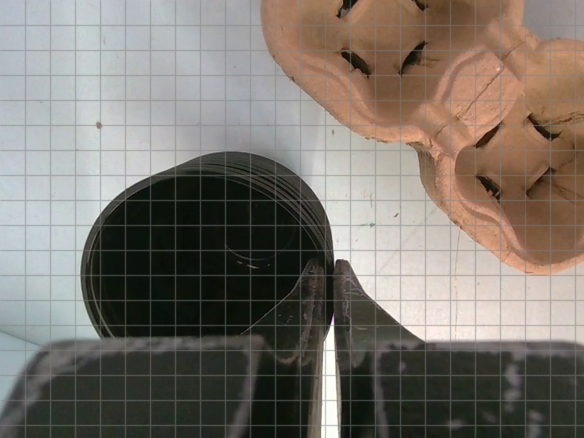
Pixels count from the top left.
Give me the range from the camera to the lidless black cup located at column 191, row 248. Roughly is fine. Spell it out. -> twenty-one centimetres
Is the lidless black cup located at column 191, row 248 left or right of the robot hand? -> left
